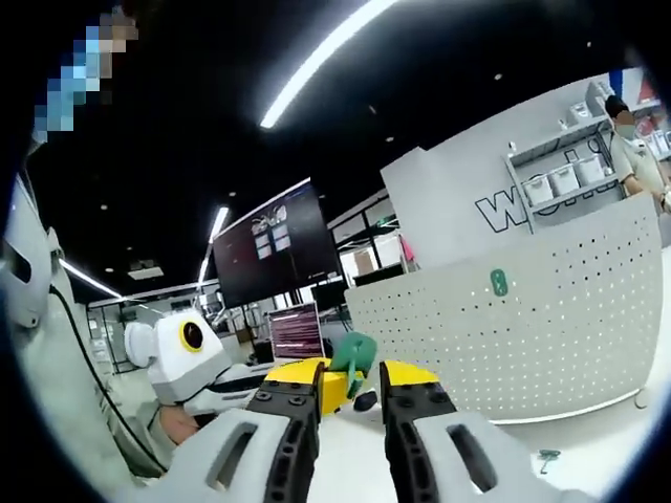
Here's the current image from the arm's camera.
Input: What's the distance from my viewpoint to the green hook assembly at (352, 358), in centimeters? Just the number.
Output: 12
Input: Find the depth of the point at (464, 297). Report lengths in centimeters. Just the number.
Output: 34
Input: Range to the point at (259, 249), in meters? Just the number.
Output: 0.80
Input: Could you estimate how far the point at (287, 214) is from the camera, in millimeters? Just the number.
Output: 751
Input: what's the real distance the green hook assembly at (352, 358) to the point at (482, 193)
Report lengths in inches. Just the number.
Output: 112
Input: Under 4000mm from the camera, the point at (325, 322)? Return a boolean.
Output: True
